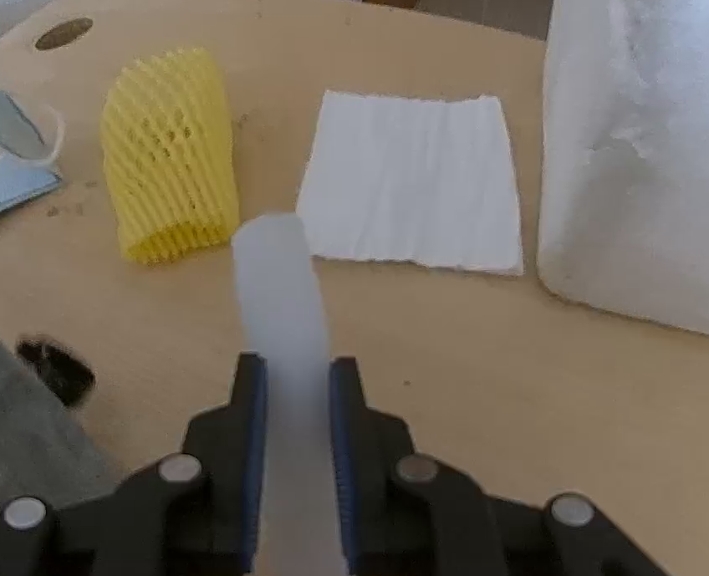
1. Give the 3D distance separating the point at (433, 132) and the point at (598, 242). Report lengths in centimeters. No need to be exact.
About 12 cm, straight-line.
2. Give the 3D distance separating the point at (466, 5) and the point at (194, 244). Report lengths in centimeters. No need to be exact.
About 205 cm, straight-line.
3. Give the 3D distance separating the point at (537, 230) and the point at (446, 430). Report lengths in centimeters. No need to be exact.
About 10 cm, straight-line.
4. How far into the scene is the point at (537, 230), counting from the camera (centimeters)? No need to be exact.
It's roughly 22 cm from the lens.
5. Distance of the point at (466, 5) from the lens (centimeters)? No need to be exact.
184 cm or so.
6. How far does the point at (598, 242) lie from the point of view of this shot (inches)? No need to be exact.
It's about 7 in away.
